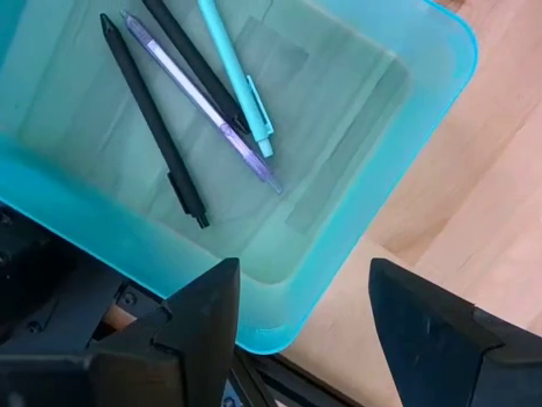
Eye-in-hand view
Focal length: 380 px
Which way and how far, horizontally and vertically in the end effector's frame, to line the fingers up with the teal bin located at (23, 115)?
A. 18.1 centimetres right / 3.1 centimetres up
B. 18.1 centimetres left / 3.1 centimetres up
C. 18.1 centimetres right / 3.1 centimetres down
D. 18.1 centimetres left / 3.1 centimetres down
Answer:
B. 18.1 centimetres left / 3.1 centimetres up
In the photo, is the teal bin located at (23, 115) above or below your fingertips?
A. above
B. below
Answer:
A. above
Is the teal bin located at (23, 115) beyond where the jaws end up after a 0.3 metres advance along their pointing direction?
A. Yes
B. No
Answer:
B. No
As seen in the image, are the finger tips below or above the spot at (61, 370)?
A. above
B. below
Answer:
A. above
